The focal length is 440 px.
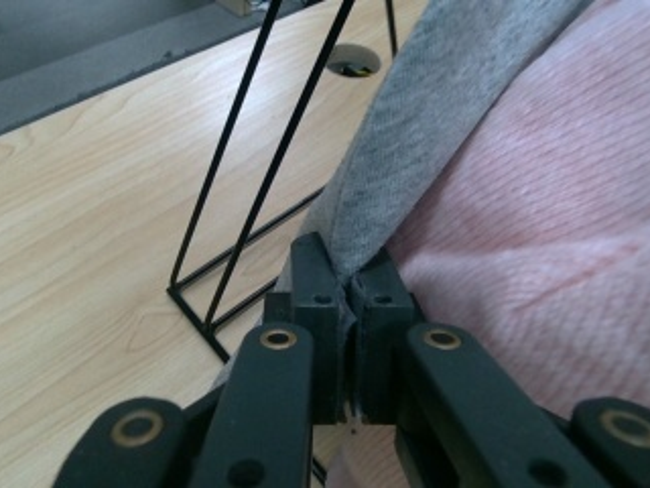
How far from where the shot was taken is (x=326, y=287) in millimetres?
87

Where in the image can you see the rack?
[271, 173]

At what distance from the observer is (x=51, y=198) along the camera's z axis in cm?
25.1

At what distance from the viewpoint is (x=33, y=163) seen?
266mm

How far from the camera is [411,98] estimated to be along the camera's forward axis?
0.088 meters

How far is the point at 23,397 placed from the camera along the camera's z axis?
0.613 feet

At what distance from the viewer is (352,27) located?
0.396 meters

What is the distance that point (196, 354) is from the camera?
208 millimetres

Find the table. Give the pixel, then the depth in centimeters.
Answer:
(11, 253), 22.7 centimeters

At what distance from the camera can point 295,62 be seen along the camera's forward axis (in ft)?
1.174

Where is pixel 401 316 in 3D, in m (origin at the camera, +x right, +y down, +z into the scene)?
(0.014, 0.013, 0.081)

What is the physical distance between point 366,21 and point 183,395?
0.357 meters

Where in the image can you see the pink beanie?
(592,232)

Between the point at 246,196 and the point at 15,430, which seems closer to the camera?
the point at 15,430

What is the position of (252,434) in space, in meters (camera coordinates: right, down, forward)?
(-0.009, 0.022, 0.051)

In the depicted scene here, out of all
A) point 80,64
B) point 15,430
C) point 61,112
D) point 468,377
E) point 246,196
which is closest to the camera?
point 468,377

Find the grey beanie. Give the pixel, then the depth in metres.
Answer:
(427, 133), 0.091 metres

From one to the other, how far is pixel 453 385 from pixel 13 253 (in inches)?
9.89

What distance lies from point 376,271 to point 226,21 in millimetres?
1605

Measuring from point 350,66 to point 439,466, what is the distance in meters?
0.344

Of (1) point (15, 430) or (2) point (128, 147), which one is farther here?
(2) point (128, 147)
